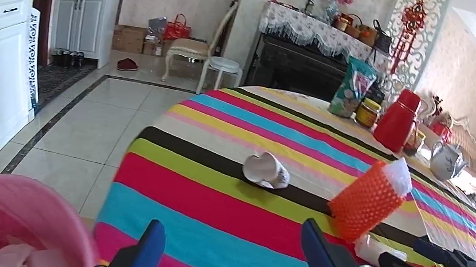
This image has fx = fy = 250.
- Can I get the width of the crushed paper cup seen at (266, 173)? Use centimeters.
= 5.1
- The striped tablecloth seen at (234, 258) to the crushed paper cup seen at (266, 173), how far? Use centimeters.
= 14.1
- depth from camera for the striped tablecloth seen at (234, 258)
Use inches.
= 10.5
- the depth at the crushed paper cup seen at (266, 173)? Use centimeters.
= 36.0
